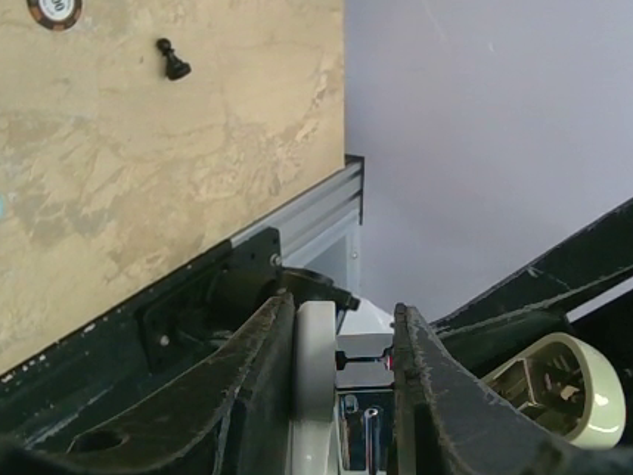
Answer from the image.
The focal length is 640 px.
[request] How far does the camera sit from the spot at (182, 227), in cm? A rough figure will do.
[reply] 60cm
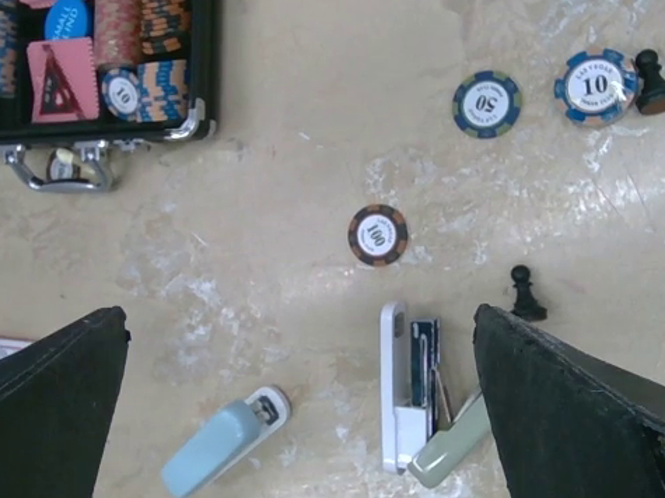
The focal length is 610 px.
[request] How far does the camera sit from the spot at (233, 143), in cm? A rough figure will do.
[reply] 44cm
